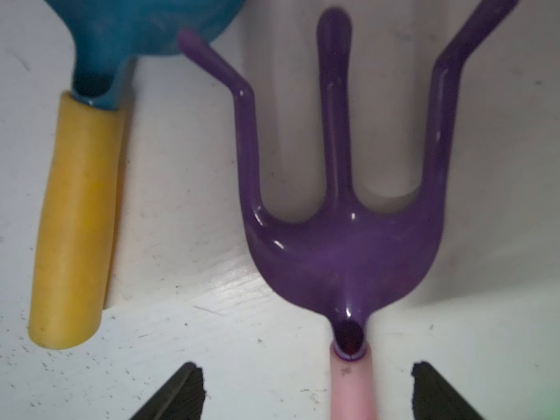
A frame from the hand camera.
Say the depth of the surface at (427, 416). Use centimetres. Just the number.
7.8

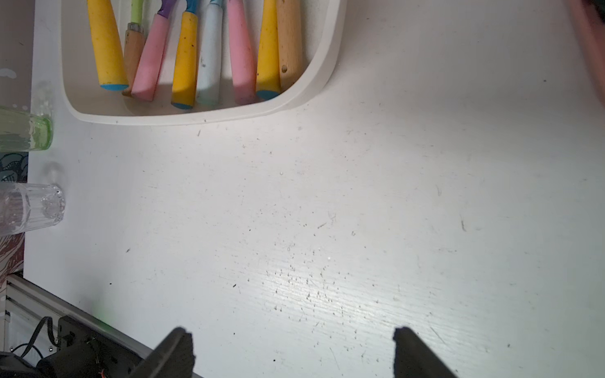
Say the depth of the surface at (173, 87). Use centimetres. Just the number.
31.5

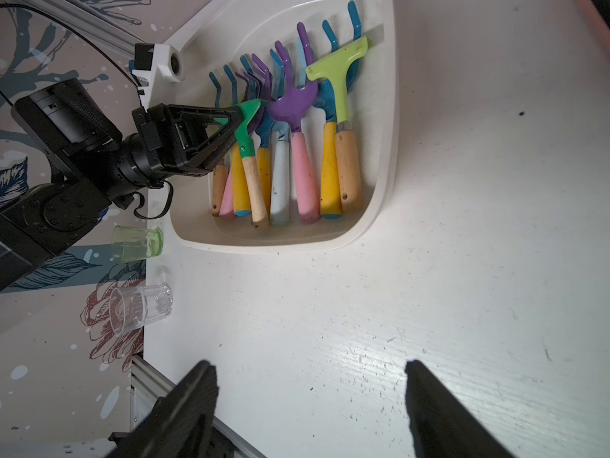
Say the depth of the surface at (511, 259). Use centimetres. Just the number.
20.9

